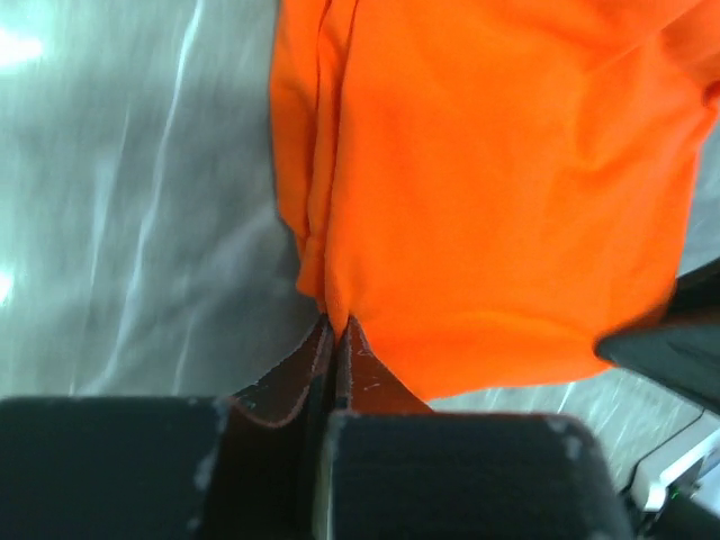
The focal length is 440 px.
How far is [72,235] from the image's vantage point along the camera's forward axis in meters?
0.12

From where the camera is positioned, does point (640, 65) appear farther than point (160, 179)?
Yes

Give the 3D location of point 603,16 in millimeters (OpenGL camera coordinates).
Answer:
(100, 105, -178)

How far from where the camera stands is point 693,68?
0.22 metres

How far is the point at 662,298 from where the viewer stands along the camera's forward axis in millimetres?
240

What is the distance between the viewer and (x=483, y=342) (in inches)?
7.88

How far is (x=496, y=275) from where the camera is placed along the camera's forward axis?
196 mm

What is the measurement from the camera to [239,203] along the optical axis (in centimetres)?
14.1

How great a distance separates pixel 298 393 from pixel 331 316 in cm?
6.1

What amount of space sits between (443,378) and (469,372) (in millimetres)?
15

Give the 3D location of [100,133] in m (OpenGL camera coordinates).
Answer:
(-0.068, 0.037, -0.115)

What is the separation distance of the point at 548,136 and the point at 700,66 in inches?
4.34

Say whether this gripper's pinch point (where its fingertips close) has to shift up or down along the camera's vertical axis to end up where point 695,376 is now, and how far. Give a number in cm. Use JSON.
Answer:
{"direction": "down", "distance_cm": 3.6}

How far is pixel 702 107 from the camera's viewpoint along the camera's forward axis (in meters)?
0.24

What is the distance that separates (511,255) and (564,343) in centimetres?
6.7

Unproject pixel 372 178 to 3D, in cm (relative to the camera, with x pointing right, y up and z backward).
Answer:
(0.5, 3.3, -15.5)

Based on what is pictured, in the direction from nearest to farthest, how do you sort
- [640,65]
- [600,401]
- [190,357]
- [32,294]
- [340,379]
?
[340,379]
[32,294]
[190,357]
[640,65]
[600,401]

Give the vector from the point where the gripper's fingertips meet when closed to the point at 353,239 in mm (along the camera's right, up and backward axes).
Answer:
(4, 30, -6)

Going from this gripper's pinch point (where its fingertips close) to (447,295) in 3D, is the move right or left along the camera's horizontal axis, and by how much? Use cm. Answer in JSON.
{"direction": "right", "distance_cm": 4.3}

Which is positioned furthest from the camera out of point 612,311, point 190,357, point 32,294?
point 612,311

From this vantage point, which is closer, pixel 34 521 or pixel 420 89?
pixel 34 521

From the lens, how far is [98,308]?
0.418 feet

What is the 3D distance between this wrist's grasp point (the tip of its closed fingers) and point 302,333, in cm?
2.5

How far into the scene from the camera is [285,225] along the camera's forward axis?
15.2 cm

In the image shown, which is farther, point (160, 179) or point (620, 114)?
point (620, 114)

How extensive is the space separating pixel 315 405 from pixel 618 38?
0.20m

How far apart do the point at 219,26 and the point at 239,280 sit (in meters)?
0.08
